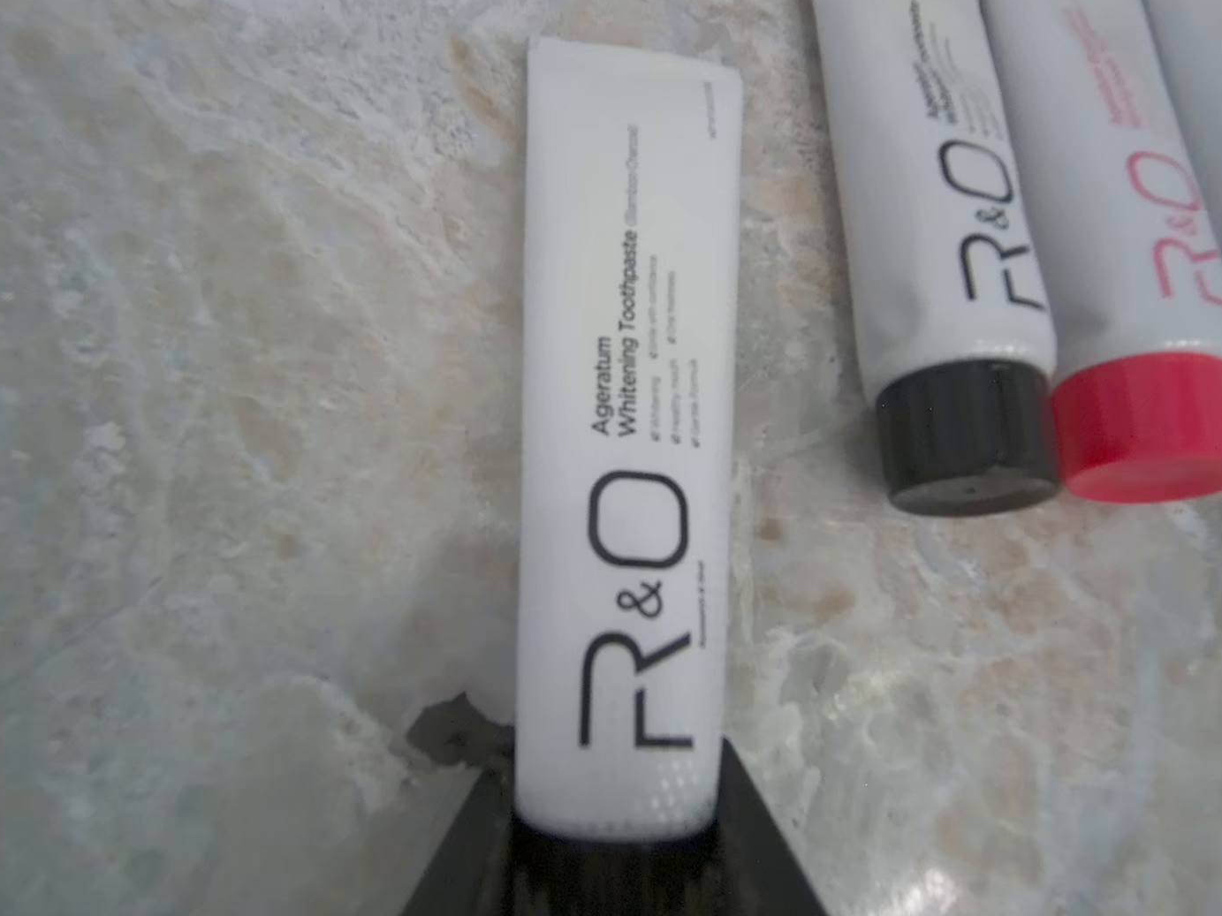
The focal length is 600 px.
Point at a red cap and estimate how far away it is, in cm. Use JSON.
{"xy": [1149, 423], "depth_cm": 10.4}
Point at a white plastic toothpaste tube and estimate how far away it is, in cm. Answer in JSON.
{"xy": [948, 291], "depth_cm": 10.3}
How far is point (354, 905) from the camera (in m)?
0.09
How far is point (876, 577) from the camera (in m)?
0.12
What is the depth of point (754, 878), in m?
0.07
